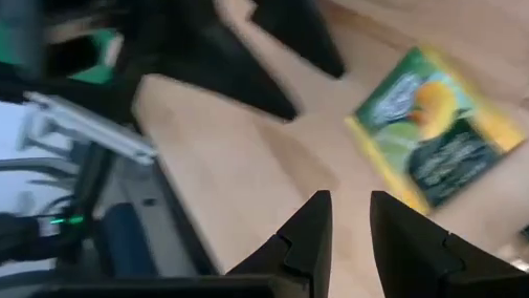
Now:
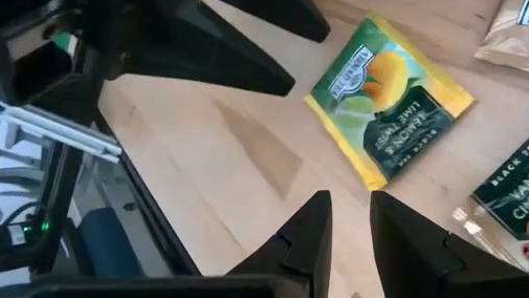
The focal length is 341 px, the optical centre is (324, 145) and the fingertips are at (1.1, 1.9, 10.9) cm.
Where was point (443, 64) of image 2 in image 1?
[493, 99]
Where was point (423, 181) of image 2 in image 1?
[469, 213]
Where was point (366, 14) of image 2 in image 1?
[414, 42]
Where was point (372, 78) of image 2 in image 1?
[418, 105]
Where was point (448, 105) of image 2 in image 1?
[498, 140]
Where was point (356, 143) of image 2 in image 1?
[398, 169]
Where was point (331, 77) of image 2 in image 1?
[376, 100]
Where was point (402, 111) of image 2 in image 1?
[448, 142]
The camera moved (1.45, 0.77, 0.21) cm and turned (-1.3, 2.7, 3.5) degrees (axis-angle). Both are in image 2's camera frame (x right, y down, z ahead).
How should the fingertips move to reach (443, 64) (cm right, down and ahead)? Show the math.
In image 1: (493, 99)
Lens distortion: small
Without the rotation = (493, 99) rotated by (1.3, -2.7, -3.5) degrees = (471, 83)
Disparity in x = 471 - 443 = 28 px
Pixels from centre = 471 - 324 = 147 px
Depth = (focal length * move right - pixels from centre * move ahead) / disparity = (341 * 1.45 - 147 * 0.21) / 28 = (494.45 - 30.87) / 28 = 463.58 / 28 = 16.6 cm
Right of the camera = (x - centre x) * depth / focal length = (443 - 324) * 16.6 / 341 = 5.8 cm
Down from the camera = (y - centre y) * depth / focal length = (64 - 145) * 16.6 / 341 = -3.9 cm
Offset = (right, down, depth) - fingertips = (5.8, -3.9, 16.6) - (1.1, 1.9, 10.9) = (4.7, -5.8, 5.7) cm
Would closing now pinch that exact spot? no
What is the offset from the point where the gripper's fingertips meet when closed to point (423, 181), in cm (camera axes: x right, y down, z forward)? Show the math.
In image 1: (469, 213)
Lens distortion: small
Without the rotation = (469, 213) rotated by (1.3, -2.7, -3.5) degrees = (453, 196)
Disparity in x = 453 - 423 = 30 px
Pixels from centre = 453 - 324 = 129 px
Depth = (focal length * move right - pixels from centre * move ahead) / disparity = (341 * 1.45 - 129 * 0.21) / 30 = (494.45 - 27.09) / 30 = 467.36 / 30 = 15.6 cm
Right of the camera = (x - centre x) * depth / focal length = (423 - 324) * 15.6 / 341 = 4.5 cm
Down from the camera = (y - centre y) * depth / focal length = (181 - 145) * 15.6 / 341 = 1.6 cm
Offset = (right, down, depth) - fingertips = (4.5, 1.6, 15.6) - (1.1, 1.9, 10.9) = (3.4, -0.3, 4.7) cm
Would closing now pinch that exact spot? no
